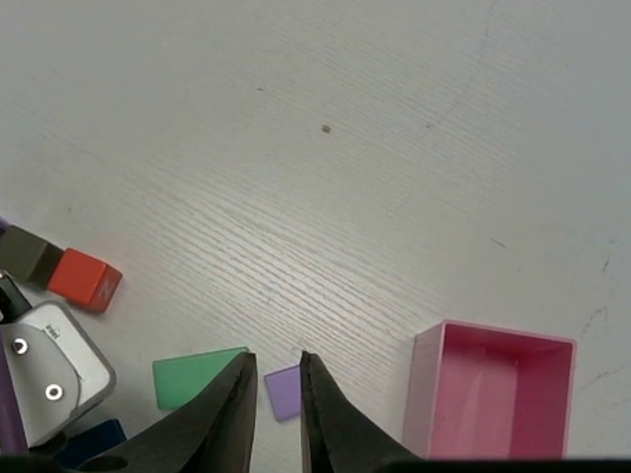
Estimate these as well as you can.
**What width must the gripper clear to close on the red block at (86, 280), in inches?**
Around 1.5 in, I'd say.

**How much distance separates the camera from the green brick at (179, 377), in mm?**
329 mm from the camera.

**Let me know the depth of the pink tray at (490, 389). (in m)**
That's 0.358 m.

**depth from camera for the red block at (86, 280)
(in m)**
Around 0.338 m.

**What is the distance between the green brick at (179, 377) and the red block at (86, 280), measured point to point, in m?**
Straight line: 0.085 m.

